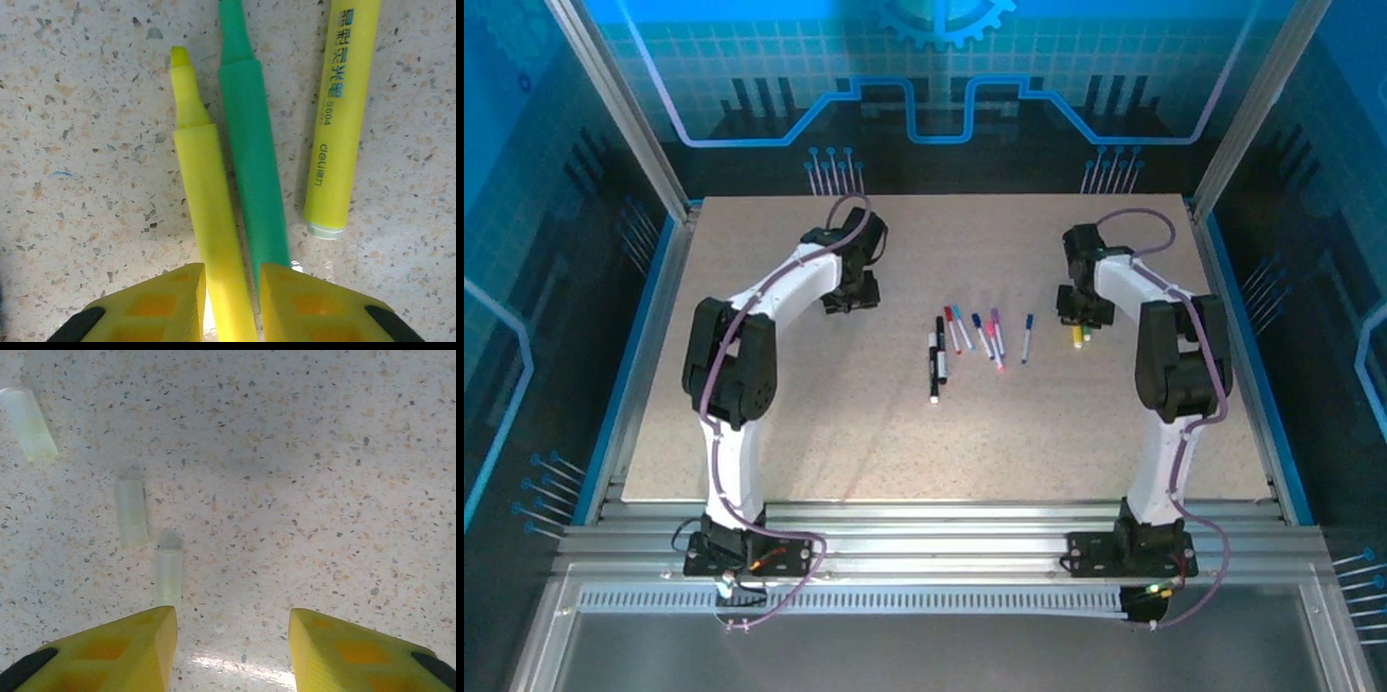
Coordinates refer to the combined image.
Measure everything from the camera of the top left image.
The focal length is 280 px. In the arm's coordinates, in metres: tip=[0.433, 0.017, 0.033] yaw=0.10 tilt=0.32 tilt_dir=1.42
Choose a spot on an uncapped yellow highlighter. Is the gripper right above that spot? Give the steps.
Uncapped yellow highlighter: pixel (204, 178)
Spot straight below the gripper: (231, 270)
Gap right in the picture: about -0.009 m
Gap up in the picture: about 0.034 m
Picture right, in the arm's axes = (cos(yaw), sin(yaw)) = (cos(0.10), sin(0.10)) = (0.995, 0.100)
Picture up, in the arm's axes = (-sin(yaw), cos(yaw)) = (-0.100, 0.995)
Move = gap right * picture right + gap up * picture up = -0.009 * (0.995, 0.100) + 0.034 * (-0.100, 0.995) = (-0.012, 0.033) m
New position = tip + move = (0.433, 0.017) + (-0.012, 0.033) = (0.421, 0.050) m
Length of the move = sqrt((-0.012)^2 + 0.033^2) = 0.035 m
Lined up (within 0.02 m)? 0.035 >= 0.02, so no
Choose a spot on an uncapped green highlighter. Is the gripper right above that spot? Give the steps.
Uncapped green highlighter: pixel (256, 171)
Spot straight below the gripper: (231, 270)
Gap right in the picture: about 0.009 m
Gap up in the picture: about 0.035 m
Picture right, in the arm's axes = (cos(yaw), sin(yaw)) = (cos(0.10), sin(0.10)) = (0.995, 0.100)
Picture up, in the arm's axes = (-sin(yaw), cos(yaw)) = (-0.100, 0.995)
Move = gap right * picture right + gap up * picture up = 0.009 * (0.995, 0.100) + 0.035 * (-0.100, 0.995) = (0.005, 0.036) m
New position = tip + move = (0.433, 0.017) + (0.005, 0.036) = (0.438, 0.053) m
Length of the move = sqrt(0.005^2 + 0.036^2) = 0.036 m
Lined up (within 0.02 m)? 0.036 >= 0.02, so no
